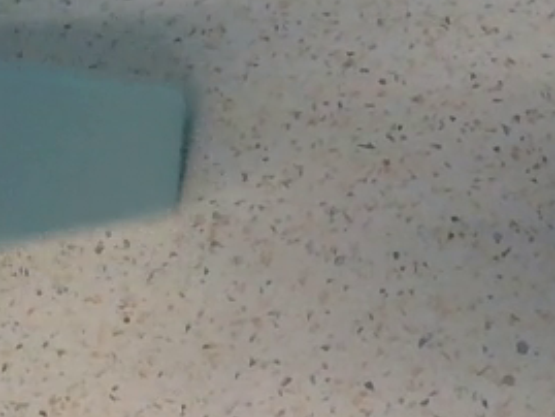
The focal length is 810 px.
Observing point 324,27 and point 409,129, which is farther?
point 324,27

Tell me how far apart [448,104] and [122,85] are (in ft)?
0.327

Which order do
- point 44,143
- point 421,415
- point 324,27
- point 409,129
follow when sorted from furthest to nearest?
point 324,27 → point 409,129 → point 421,415 → point 44,143

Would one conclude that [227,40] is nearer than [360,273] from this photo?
No

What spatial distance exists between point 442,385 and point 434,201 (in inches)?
2.22

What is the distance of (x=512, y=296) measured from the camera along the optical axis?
9.10 inches

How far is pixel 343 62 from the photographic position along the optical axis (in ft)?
0.892

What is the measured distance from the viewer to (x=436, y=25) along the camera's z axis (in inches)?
10.42

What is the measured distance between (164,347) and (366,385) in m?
0.068

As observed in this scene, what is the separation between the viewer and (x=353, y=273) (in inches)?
9.83

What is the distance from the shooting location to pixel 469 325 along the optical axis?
23.3cm

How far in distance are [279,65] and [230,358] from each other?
0.328 feet

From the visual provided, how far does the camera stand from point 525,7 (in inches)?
10.08

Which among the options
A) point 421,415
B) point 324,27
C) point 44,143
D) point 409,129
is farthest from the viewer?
point 324,27

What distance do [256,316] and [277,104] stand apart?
0.072m

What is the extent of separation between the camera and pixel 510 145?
9.63 inches

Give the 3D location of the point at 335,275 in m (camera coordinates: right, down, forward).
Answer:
(0.018, 0.021, 0.252)

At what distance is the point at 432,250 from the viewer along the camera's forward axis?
24.3 cm

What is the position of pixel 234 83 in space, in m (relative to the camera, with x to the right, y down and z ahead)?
(-0.014, -0.043, 0.284)

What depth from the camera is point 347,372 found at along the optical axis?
0.242 m

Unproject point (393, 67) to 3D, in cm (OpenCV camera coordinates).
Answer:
(3.8, -4.6, 26.6)

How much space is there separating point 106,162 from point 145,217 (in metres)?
0.035

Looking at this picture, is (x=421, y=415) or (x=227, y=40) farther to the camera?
(x=227, y=40)
